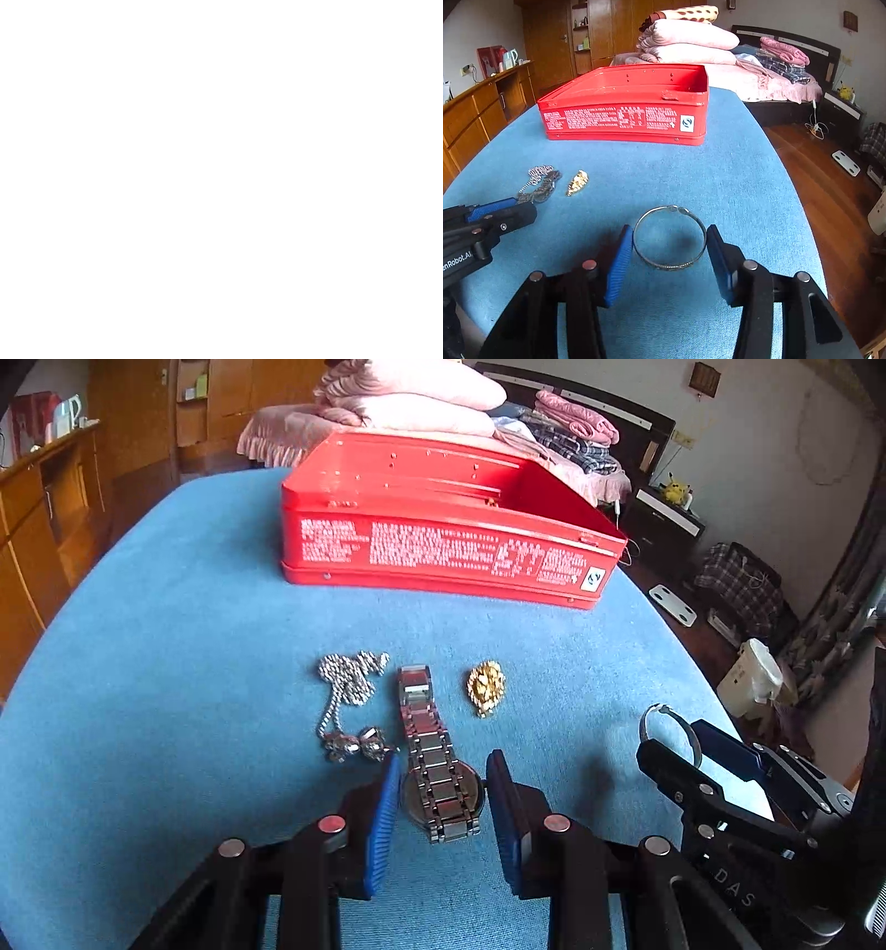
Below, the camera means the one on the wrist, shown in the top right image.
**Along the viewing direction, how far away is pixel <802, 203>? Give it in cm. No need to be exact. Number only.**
77

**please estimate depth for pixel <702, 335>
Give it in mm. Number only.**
81

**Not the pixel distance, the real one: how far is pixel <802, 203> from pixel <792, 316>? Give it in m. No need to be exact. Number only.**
0.99

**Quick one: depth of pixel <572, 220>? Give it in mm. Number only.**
146

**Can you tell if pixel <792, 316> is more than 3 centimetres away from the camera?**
yes

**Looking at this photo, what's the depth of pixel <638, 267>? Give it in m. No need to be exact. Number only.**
0.12

